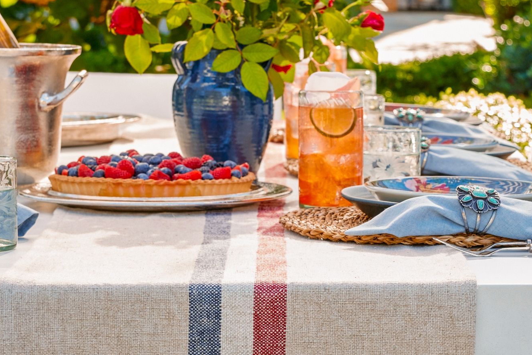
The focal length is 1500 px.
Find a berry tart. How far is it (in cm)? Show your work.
Pixel: (151, 175)
Edge pixels: (49, 177), (254, 177)
Apparent size = 254 - 49 = 205 px
True size ~ 26.1 cm
Depth = focal length * true size / apparent size = 1500 * 26.1 / 205 = 191.0 cm
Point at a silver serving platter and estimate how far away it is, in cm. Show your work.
Pixel: (155, 202)
Edge pixels: (22, 195), (290, 193)
Apparent size = sqrt((290 - 22)**2 + (195 - 193)**2) = 268 px
True size ~ 33.5 cm
Depth = focal length * true size / apparent size = 1500 * 33.5 / 268 = 187.5 cm
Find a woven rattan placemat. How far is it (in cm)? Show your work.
Pixel: (355, 217)
Edge pixels: (280, 219), (502, 239)
Apparent size = sqrt((502 - 280)**2 + (239 - 219)**2) = 223 px
True size ~ 25.8 cm
Depth = focal length * true size / apparent size = 1500 * 25.8 / 223 = 173.5 cm
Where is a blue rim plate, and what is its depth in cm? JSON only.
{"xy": [379, 206], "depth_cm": 174.6}
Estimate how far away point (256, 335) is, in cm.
147.2
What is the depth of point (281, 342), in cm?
147.1
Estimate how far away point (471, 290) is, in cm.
147.4
